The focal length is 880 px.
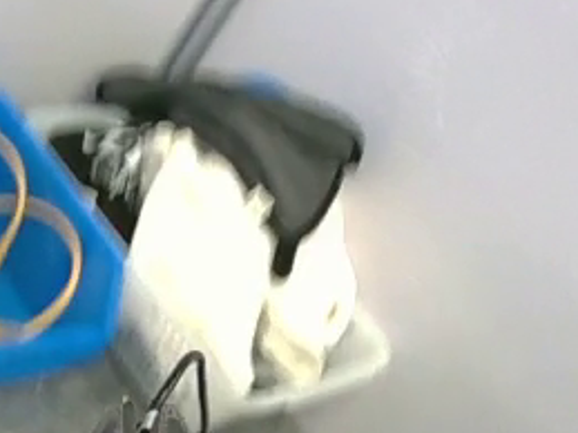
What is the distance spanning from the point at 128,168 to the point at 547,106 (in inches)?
14.09

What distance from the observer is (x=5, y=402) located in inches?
25.10

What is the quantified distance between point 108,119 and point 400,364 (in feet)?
1.205

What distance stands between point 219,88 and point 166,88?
5.9cm

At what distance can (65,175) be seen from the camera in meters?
0.714

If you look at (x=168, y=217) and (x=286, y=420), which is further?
(x=286, y=420)

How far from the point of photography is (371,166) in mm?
862

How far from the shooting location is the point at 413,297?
0.842m

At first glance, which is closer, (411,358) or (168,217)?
(168,217)

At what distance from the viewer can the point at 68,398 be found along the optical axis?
68.4cm

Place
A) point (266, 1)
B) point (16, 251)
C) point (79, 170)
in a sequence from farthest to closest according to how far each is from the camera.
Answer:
1. point (266, 1)
2. point (79, 170)
3. point (16, 251)

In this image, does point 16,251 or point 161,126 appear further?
point 161,126

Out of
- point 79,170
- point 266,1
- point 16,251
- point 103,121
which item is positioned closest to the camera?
point 16,251

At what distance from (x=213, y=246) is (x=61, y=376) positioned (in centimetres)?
16.7

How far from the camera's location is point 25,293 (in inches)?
28.30

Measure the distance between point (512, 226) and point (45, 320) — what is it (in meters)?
0.407

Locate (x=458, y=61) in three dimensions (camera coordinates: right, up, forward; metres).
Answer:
(0.144, 0.133, 0.815)

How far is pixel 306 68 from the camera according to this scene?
0.898 meters

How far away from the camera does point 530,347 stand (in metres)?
0.784

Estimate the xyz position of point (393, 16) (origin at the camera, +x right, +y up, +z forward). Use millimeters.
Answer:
(92, 180, 847)

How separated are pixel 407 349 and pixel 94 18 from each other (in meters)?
0.431

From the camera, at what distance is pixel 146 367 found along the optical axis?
0.721 metres

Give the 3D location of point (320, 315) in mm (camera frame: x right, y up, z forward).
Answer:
(27, -92, 809)
